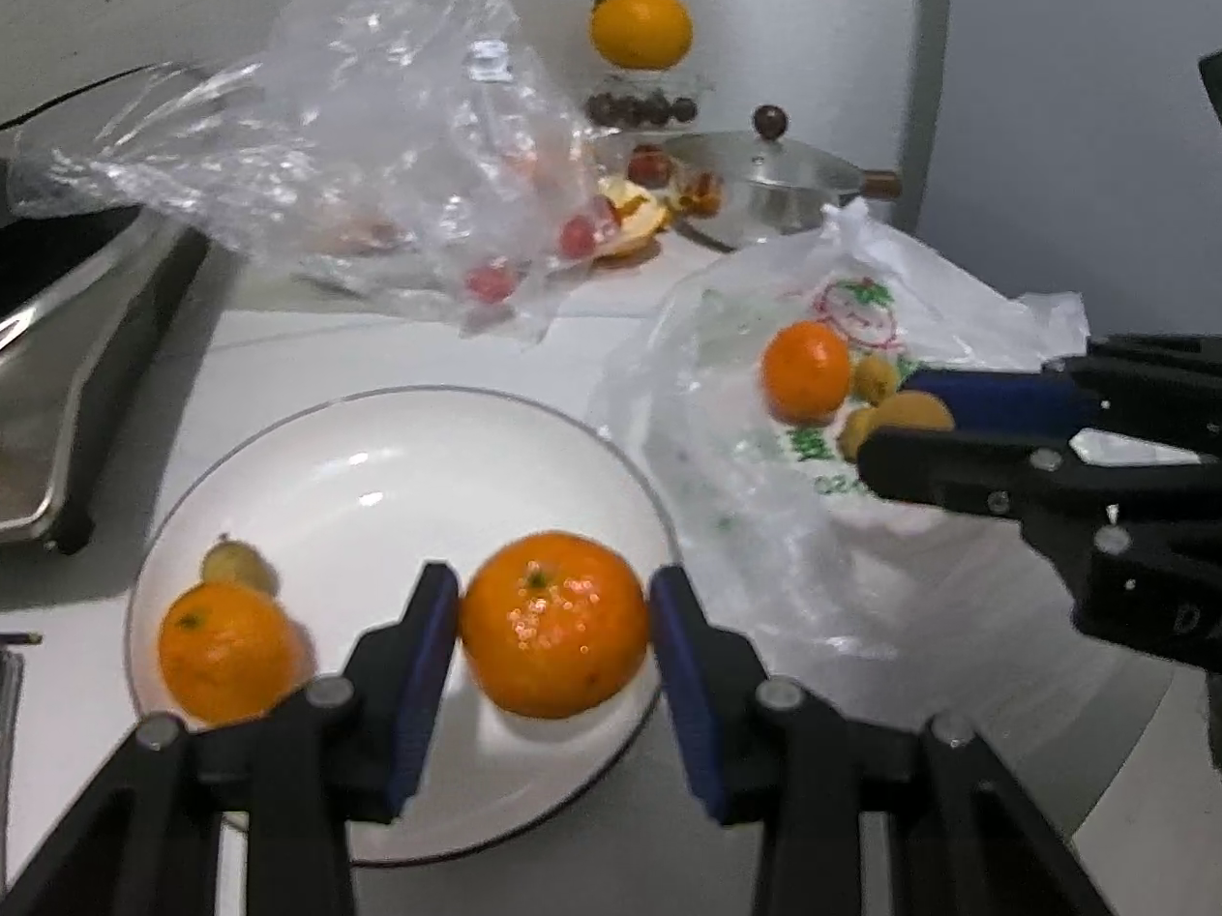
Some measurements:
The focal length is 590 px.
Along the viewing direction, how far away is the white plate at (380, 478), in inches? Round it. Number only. 9
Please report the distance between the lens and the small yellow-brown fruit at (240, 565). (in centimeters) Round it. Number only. 17
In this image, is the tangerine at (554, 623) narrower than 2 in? yep
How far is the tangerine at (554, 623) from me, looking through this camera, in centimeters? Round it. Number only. 11
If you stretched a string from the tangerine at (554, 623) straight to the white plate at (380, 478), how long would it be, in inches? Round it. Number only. 5
